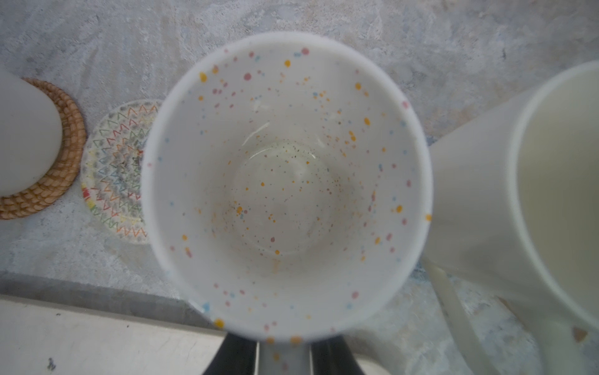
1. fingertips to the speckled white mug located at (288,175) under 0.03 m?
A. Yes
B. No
B
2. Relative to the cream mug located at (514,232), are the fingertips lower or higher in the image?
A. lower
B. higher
A
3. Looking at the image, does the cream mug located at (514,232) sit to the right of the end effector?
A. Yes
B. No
A
